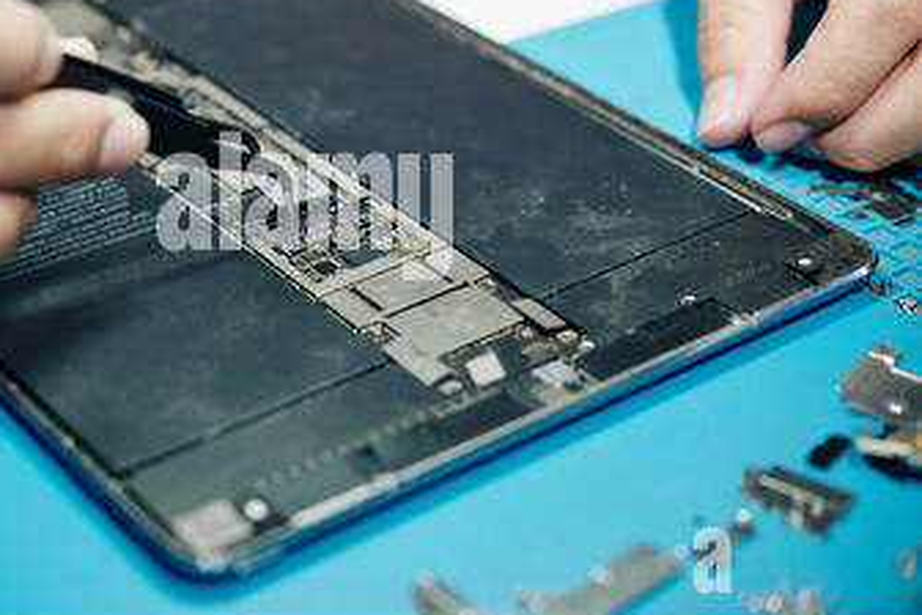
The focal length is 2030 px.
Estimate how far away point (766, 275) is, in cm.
46.9
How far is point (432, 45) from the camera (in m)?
0.556
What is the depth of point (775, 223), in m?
0.487
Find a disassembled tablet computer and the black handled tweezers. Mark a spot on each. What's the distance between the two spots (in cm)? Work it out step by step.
Disassembled tablet computer: pixel (349, 253), depth ≈ 47.2 cm
Black handled tweezers: pixel (163, 113), depth ≈ 45.4 cm
Gap in the image plane ≈ 5.2 cm
Depth gap = 47.2 - 45.4 = 1.8 cm
Straight-line distance = sqrt(gap in the image plane^2 + depth gap^2) = sqrt(5.2^2 + 1.8^2) = 5.5 cm
